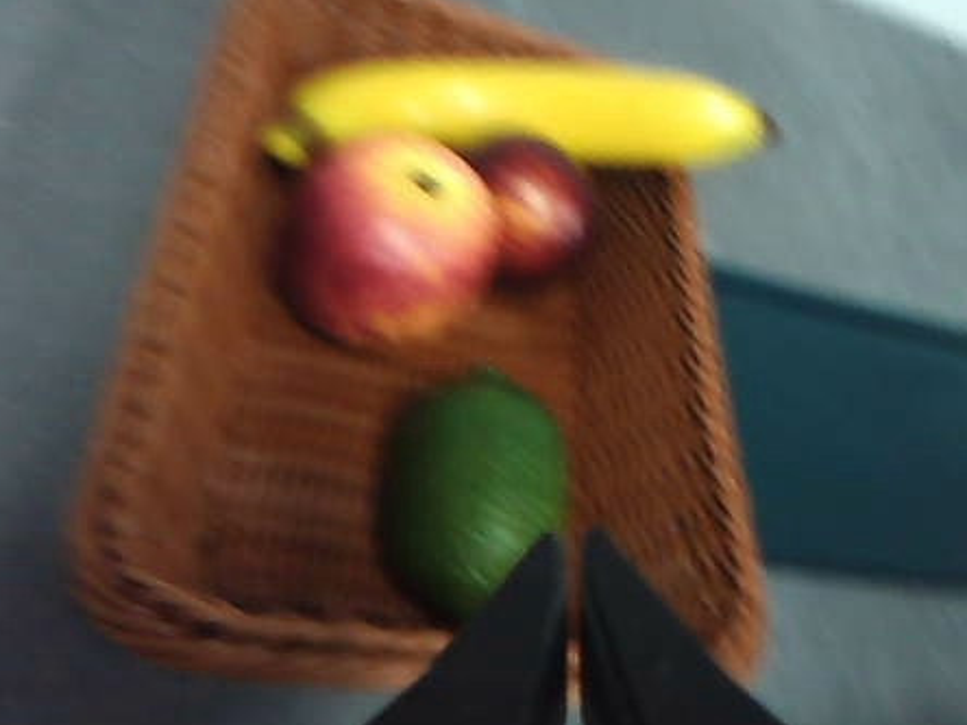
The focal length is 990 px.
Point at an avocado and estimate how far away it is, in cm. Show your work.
Location: (475, 486)
Edge pixels: (388, 562), (545, 409)
Span in the image = sqrt((545 - 388)^2 + (562 - 409)^2) = 219 px
Actual span: about 6.7 cm
Distance from the camera = focal length * actual span / span in the image = 990 * 6.7 / 219 = 30.3 cm
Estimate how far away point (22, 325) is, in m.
0.315
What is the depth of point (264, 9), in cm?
36.3
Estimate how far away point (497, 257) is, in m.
0.373
